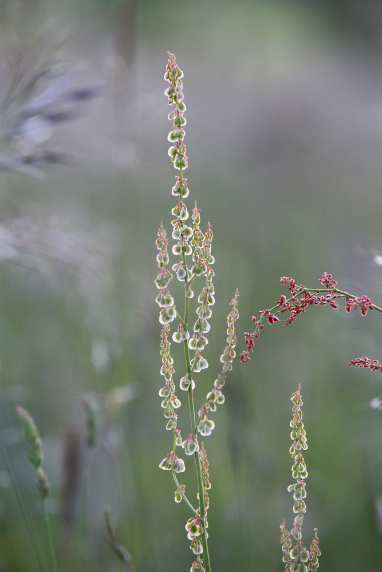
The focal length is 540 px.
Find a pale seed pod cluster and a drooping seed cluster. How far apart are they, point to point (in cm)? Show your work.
Pale seed pod cluster: pixel (168, 381), depth ≈ 16.3 cm
Drooping seed cluster: pixel (220, 379), depth ≈ 16.4 cm
Gap in the image plane ≈ 1.6 cm
Depth gap = 16.4 - 16.3 = 0.1 cm
Distance = √(gap in the image plane² + depth gap²) = √(1.6² + 0.1²) = 1.6 cm
